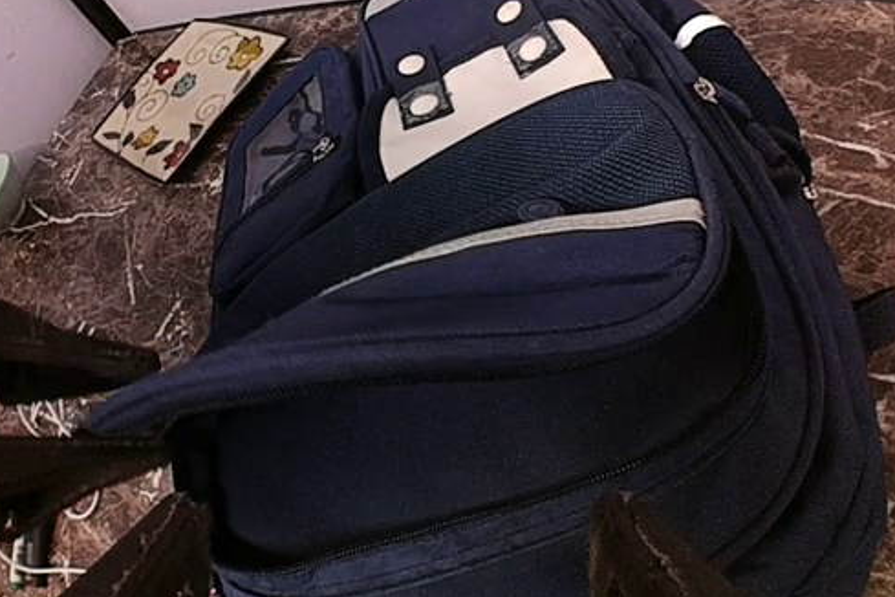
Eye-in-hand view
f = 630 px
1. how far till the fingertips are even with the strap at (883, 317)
~143 mm.
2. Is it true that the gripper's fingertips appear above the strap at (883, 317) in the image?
No.
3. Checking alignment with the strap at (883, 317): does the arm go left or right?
Right.
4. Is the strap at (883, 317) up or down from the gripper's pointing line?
Down.
